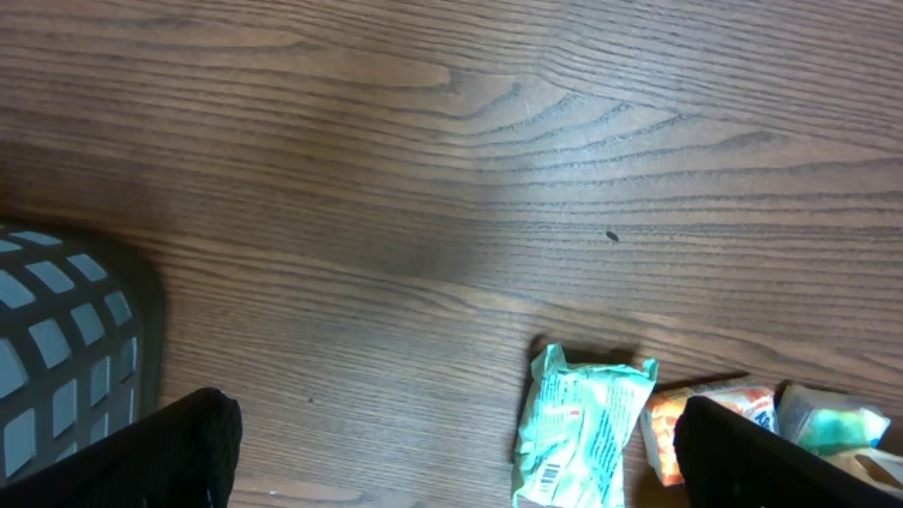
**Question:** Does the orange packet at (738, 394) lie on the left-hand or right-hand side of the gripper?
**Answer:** right

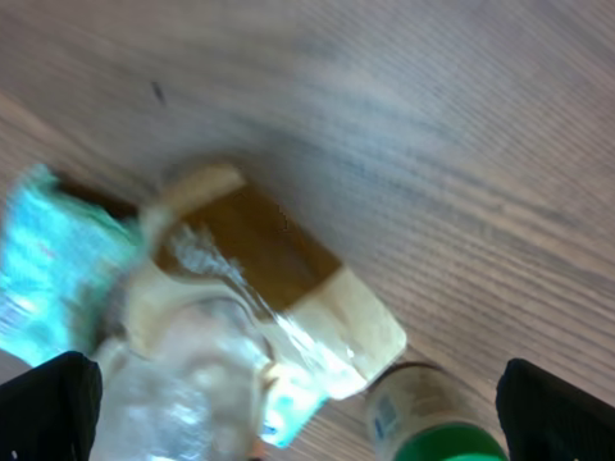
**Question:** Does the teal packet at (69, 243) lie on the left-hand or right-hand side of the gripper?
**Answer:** left

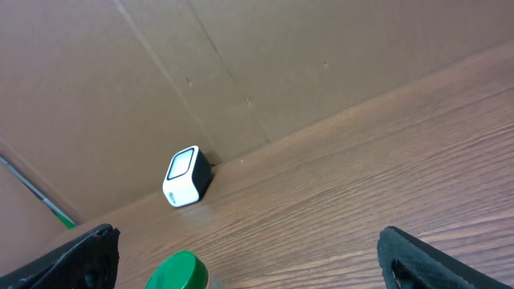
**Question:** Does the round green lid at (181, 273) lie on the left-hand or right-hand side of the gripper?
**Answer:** left

